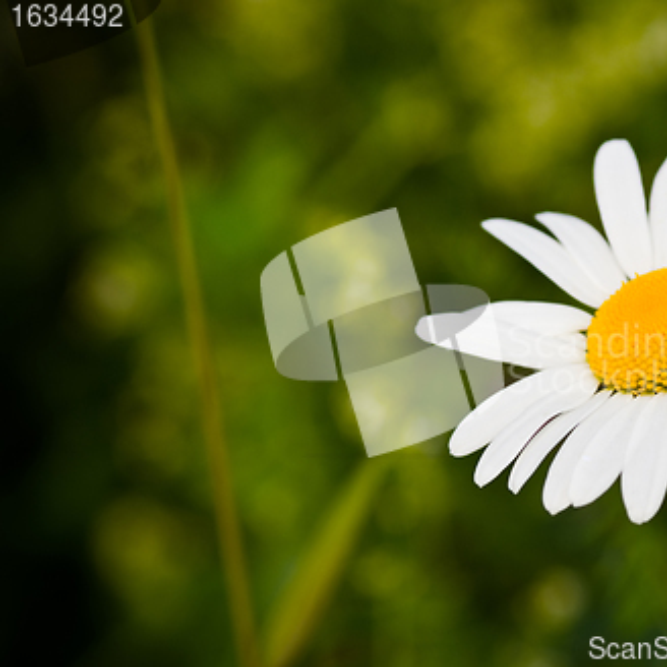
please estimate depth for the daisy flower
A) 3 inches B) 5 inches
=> B
